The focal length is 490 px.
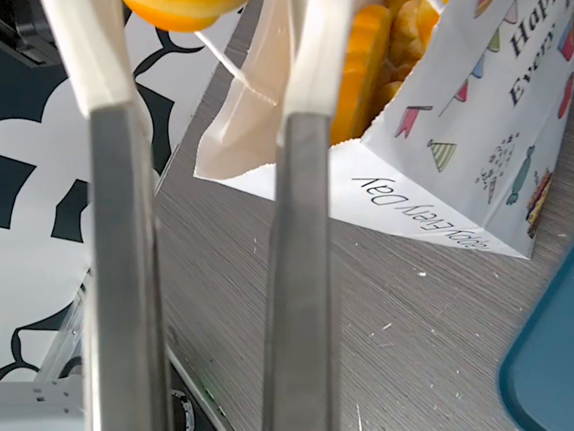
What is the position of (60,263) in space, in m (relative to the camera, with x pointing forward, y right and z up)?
(0.761, -0.371, -0.072)

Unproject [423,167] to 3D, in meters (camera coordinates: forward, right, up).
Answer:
(0.269, 0.070, 0.024)

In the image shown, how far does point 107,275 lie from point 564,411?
1.371 ft

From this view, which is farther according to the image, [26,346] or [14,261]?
[26,346]

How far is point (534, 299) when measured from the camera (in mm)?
423

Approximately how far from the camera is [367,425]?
0.485 m

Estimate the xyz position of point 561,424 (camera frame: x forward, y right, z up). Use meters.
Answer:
(0.396, 0.194, -0.139)

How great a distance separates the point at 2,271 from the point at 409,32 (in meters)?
0.651

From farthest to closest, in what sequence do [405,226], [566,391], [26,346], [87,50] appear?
1. [26,346]
2. [566,391]
3. [405,226]
4. [87,50]

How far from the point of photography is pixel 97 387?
6.4 centimetres

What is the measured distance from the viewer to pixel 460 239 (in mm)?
382

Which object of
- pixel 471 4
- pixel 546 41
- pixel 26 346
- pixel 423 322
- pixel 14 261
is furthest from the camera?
pixel 26 346

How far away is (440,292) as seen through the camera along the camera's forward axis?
466mm

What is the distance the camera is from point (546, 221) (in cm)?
42.7

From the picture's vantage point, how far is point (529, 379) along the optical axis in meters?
0.413

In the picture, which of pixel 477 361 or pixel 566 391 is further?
pixel 477 361

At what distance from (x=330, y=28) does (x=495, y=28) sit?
0.701 ft

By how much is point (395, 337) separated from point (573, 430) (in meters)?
0.142

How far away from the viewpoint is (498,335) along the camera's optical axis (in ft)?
1.424

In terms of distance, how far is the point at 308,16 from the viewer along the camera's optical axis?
0.071m

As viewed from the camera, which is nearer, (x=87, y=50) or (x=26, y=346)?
(x=87, y=50)

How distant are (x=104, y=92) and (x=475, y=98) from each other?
0.245 m
